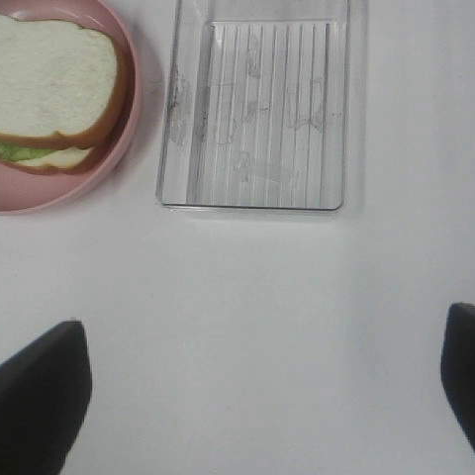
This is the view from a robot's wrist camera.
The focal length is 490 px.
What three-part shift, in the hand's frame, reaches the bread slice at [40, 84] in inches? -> 6 to the left, 1 up and 11 forward
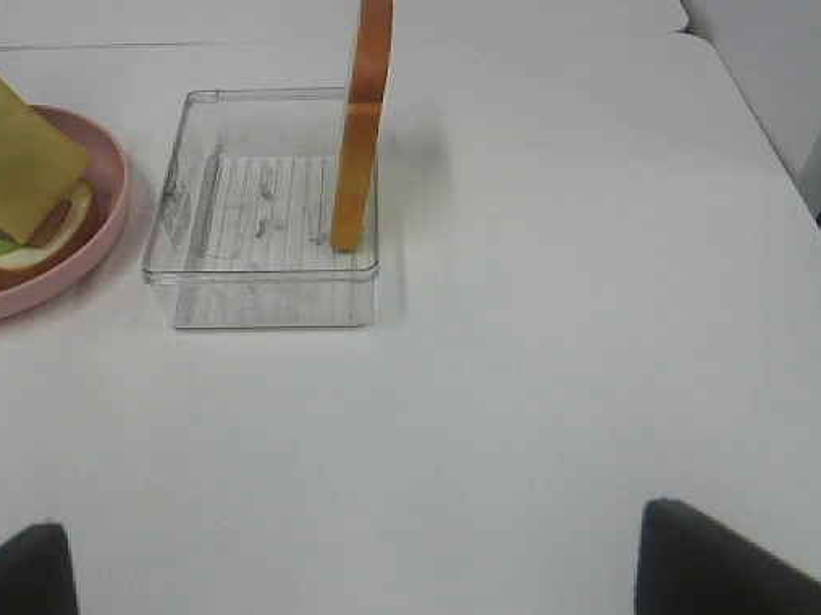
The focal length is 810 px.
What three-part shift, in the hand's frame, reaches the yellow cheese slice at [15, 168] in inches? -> 7 to the left, 0 up and 16 forward
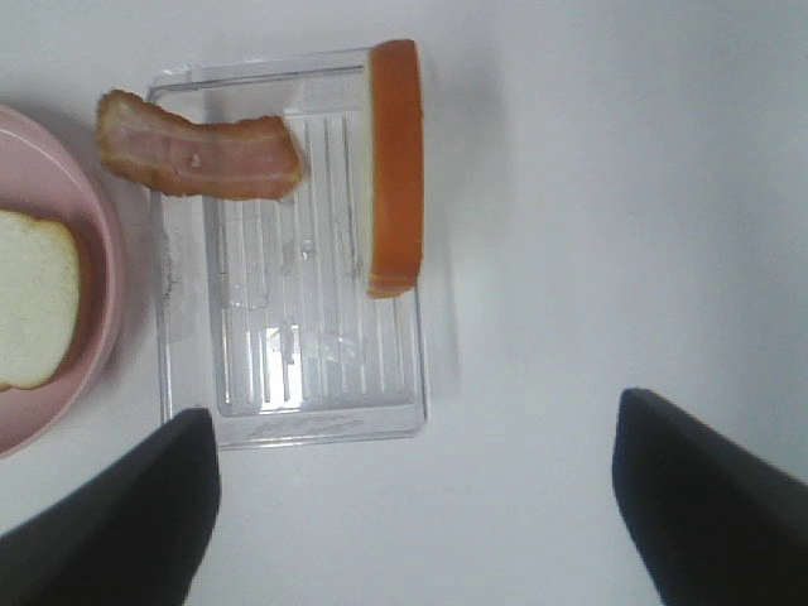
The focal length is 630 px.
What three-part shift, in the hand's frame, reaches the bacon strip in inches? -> 3 to the left, 0 up and 10 forward
